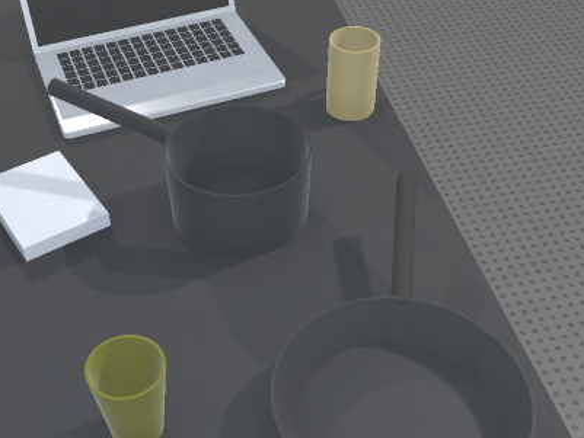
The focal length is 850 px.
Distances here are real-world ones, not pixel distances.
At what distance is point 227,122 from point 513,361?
44.7 centimetres

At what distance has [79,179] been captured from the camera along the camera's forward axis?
3.404ft

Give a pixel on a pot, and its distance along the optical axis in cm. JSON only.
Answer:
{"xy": [226, 166], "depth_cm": 108.6}

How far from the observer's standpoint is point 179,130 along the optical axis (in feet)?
3.288

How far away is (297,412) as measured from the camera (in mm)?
811

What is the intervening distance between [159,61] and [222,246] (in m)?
0.409

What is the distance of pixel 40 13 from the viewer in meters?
1.256

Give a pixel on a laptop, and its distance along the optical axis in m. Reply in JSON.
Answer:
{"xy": [134, 3], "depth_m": 1.303}

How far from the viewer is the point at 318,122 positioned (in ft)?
3.819

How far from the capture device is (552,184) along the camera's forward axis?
228.0 centimetres

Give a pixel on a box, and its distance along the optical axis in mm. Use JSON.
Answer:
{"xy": [44, 205], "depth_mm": 1001}

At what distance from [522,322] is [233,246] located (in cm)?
114.5

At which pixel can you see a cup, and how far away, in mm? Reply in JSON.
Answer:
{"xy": [125, 377], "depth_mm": 791}

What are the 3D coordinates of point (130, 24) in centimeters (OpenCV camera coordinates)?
(-25.1, -30.3, 130.9)

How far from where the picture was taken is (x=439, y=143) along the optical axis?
7.890 feet

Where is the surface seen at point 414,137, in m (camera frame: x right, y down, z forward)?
(0.342, -0.229, 2.424)

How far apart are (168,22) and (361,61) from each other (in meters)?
0.378

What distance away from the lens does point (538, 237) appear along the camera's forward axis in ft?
6.985
